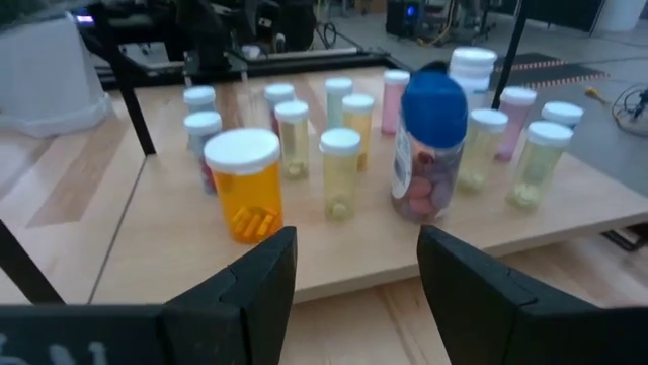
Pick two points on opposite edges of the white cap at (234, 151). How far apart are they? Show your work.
Actual span ≈ 4.5 cm
Opposite edges: (204, 151), (279, 151)
Apparent span = 279 − 204 = 75 px
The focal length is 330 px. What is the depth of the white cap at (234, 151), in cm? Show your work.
Depth = focal length × actual span ÷ apparent span = 330 × 4.5 ÷ 75 = 19.8 cm
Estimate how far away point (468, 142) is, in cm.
25.6
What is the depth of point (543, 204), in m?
0.260
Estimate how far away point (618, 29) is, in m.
4.811
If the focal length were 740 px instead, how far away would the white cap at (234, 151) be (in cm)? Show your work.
Depth = focal length × actual span ÷ apparent span = 740 × 4.5 ÷ 75 = 44.4 cm
